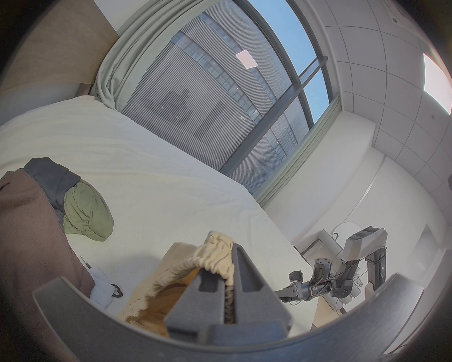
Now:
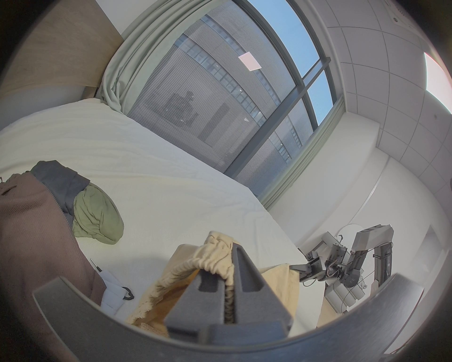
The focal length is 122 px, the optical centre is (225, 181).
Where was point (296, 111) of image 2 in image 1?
[292, 109]
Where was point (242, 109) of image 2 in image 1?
[238, 106]
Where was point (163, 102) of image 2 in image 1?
[158, 99]
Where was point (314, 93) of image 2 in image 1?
[311, 92]
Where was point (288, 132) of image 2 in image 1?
[284, 130]
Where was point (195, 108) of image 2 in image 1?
[190, 105]
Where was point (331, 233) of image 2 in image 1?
[327, 231]
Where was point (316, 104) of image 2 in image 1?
[312, 102]
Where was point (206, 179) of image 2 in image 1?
[201, 177]
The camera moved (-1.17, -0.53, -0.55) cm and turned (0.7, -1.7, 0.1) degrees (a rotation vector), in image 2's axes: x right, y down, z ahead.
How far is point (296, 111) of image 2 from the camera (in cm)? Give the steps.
Match in image 1: (292, 109)
Lens distortion: too large to triangulate
Estimated depth ≈ 141.7 cm
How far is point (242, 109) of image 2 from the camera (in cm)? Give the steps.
Match in image 1: (238, 106)
Lens distortion: too large to triangulate
Estimated depth ≈ 122.1 cm
